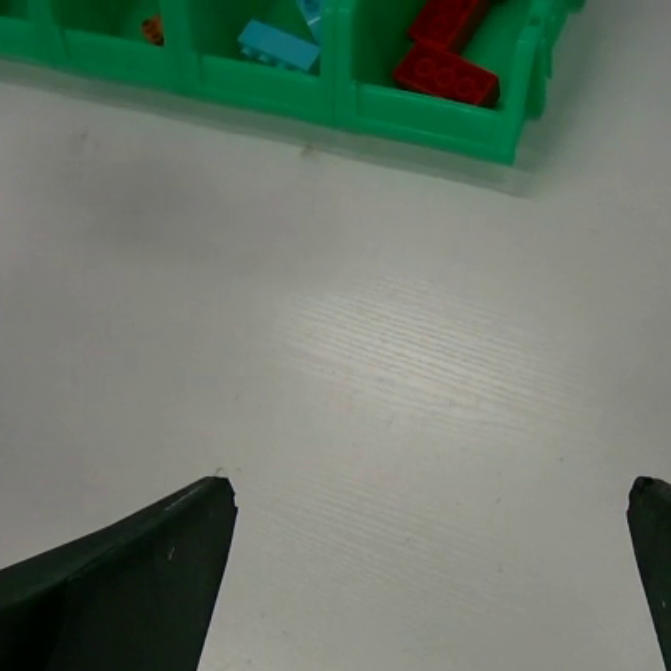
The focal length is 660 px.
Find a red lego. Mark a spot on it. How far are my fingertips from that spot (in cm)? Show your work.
Where the fingertips would meet: at (427, 492), depth ~ 14.9 cm
Red lego: at (445, 32), depth ~ 43.1 cm
Forward = object depth - fingertip depth = 43.1 - 14.9 = 28.2 cm
Right of the fingertips ~ 1.2 cm
Down from the fingertips ~ -26.2 cm
Straight-line distance = sqrt(forward**2 + right**2 + down**2) = sqrt(28.2**2 + 1.2**2 + (-26.2)**2) = 38.5 cm
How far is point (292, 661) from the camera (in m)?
0.365
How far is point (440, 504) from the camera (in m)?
0.371
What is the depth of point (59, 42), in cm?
47.4
